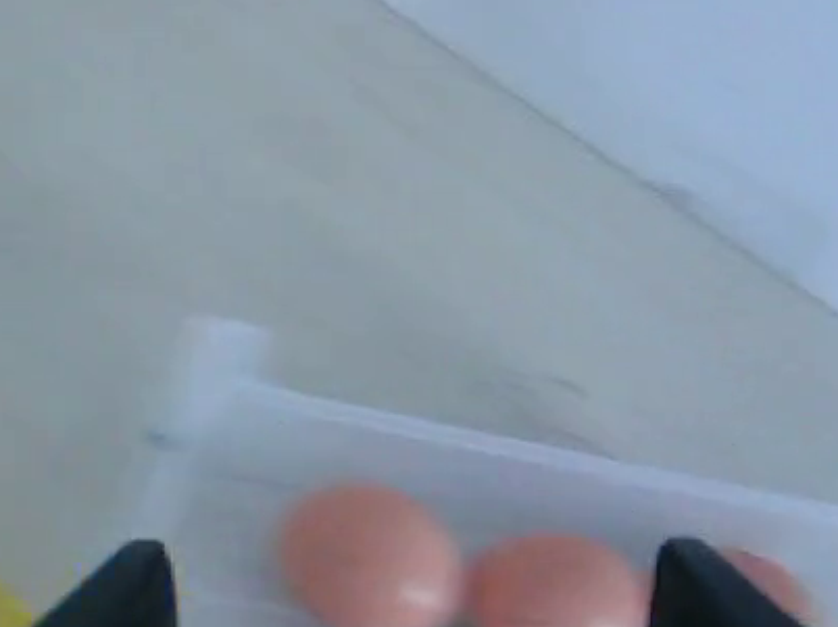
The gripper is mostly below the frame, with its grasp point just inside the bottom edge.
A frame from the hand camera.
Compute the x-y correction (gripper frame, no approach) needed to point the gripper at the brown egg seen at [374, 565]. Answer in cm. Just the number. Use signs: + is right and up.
-1.4, -10.1

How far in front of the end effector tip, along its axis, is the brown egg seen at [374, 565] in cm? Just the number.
16.4

